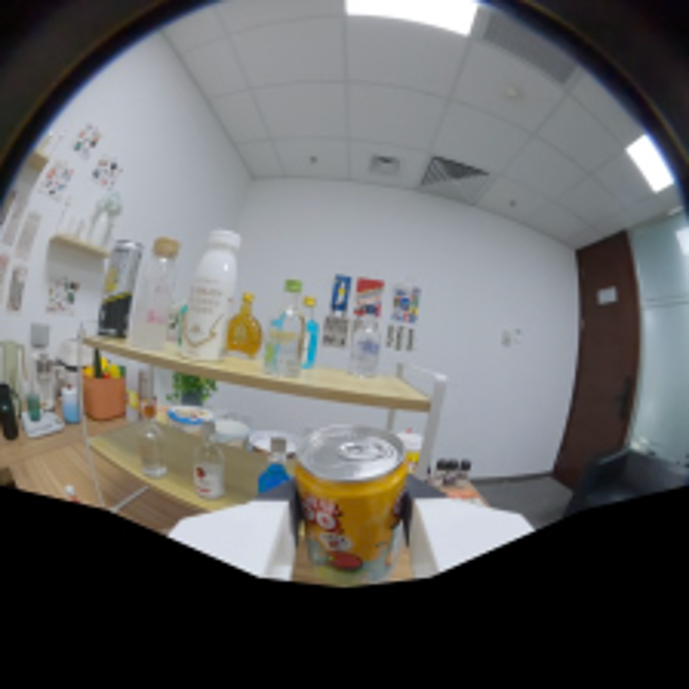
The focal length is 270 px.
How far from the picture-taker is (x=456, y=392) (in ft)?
6.714

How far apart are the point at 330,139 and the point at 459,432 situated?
8.319 ft

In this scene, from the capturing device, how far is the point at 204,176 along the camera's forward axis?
1.386 m

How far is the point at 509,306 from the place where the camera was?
6.693ft

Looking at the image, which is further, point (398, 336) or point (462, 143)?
point (398, 336)

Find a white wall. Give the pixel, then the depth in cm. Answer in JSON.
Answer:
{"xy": [462, 309], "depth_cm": 204.8}

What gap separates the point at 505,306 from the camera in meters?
2.041

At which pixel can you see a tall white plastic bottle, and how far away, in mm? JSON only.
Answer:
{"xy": [210, 299], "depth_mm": 253}

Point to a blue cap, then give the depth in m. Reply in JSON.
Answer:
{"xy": [278, 444], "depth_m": 0.264}

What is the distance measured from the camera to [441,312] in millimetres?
2052

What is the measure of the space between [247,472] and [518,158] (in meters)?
2.203

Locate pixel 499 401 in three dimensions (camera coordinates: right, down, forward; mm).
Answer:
(1357, 482, 2040)

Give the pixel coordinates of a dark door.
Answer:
(592,370)

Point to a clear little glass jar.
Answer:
(152, 450)

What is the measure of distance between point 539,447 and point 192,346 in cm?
296.1

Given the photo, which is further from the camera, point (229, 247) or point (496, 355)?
point (496, 355)

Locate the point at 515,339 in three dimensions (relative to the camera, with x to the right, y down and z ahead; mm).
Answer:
(1508, -58, 2038)

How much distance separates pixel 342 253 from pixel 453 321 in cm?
104.7

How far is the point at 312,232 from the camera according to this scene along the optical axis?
6.814ft

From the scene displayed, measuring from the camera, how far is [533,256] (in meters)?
2.034

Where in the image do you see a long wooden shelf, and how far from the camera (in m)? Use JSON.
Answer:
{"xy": [262, 376], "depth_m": 0.237}

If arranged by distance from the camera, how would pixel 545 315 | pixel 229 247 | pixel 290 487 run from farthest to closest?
pixel 545 315 > pixel 229 247 > pixel 290 487

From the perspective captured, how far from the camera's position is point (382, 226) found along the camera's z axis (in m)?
2.066
